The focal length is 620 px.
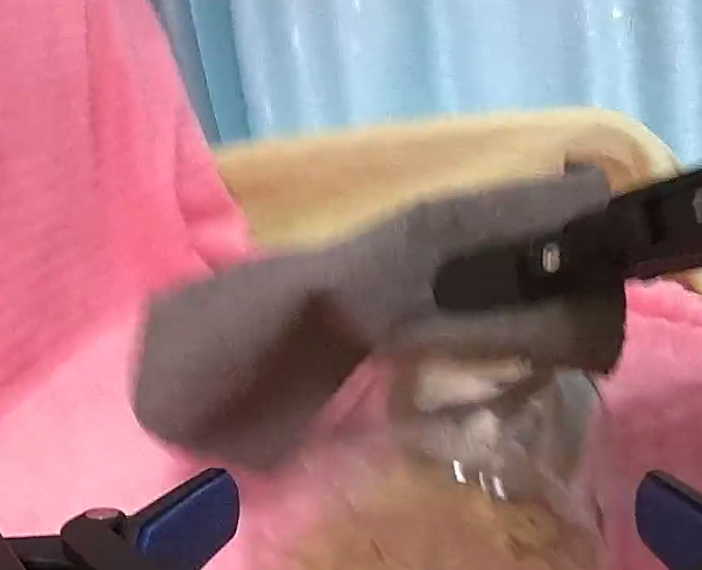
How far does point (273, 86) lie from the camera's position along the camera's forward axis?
0.774 m

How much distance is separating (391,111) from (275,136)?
0.495ft

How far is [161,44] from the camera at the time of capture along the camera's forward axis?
0.724 metres

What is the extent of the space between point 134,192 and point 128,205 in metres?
0.016

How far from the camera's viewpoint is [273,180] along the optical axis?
2.211ft

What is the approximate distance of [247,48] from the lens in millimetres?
765

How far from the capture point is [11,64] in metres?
0.510

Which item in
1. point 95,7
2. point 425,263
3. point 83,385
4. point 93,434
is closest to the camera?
point 425,263

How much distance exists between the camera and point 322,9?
0.749m

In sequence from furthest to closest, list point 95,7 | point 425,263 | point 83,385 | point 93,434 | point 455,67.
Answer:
point 455,67, point 95,7, point 83,385, point 93,434, point 425,263

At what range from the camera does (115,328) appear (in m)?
0.600

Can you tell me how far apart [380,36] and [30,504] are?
2.141 ft

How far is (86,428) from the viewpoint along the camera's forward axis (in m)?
0.459

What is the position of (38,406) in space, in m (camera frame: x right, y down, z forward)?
(-0.273, 0.097, 0.483)

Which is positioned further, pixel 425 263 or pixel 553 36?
pixel 553 36

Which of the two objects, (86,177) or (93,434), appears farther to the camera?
(86,177)

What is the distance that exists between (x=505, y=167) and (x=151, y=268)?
1.228 feet

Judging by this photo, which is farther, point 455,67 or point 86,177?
point 455,67

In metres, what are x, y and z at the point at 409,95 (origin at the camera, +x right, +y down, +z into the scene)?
(0.071, -0.244, 0.777)

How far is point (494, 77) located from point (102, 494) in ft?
2.102

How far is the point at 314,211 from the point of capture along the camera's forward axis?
2.182ft

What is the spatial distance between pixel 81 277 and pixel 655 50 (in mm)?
678

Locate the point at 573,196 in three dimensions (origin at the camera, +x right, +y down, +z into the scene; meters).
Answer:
(0.071, -0.030, 0.192)
